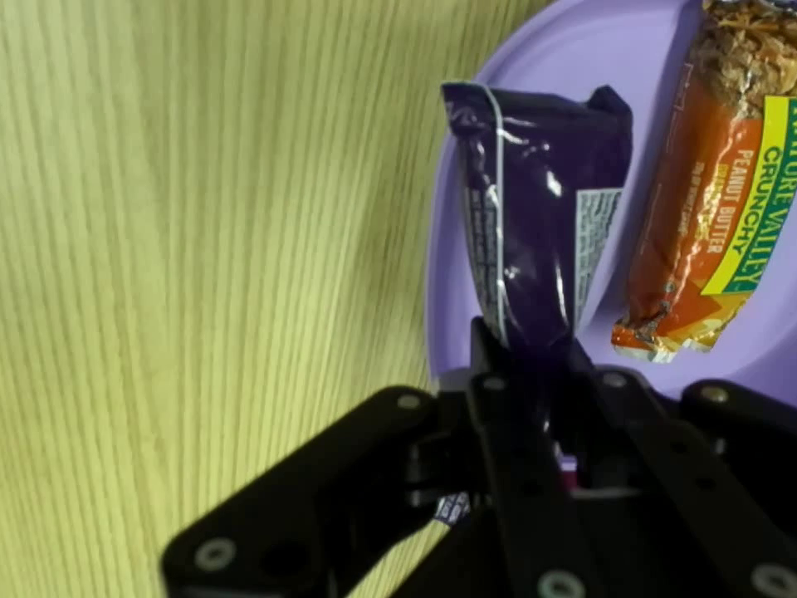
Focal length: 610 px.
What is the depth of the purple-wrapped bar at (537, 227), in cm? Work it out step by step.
Actual size ≈ 5.4 cm
Opposite edges: (537, 93), (537, 350)
Apparent size = 350 - 93 = 257 px
Distance from the camera = focal length · actual size / apparent size = 610 · 5.4 / 257 = 12.8 cm
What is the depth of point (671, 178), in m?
0.210
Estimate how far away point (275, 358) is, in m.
0.245
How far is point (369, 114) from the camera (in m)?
0.199
